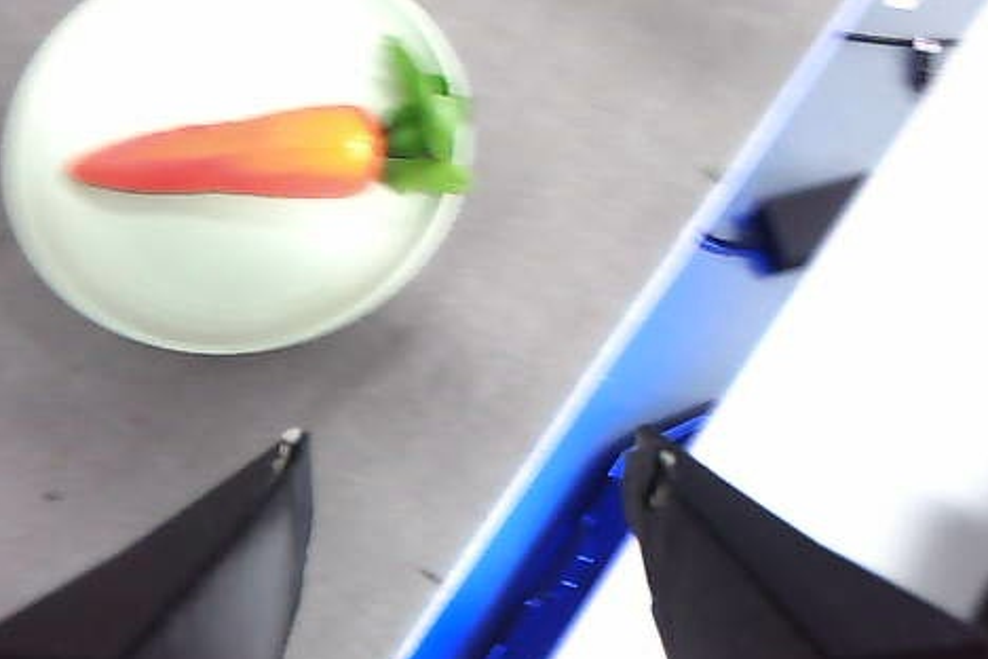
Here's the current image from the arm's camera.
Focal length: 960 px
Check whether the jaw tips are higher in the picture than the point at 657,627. yes
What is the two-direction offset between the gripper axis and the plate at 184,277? 0.126 metres to the left, 0.080 metres down
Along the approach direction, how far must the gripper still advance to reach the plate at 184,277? 0.278 metres
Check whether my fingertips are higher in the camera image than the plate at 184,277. no
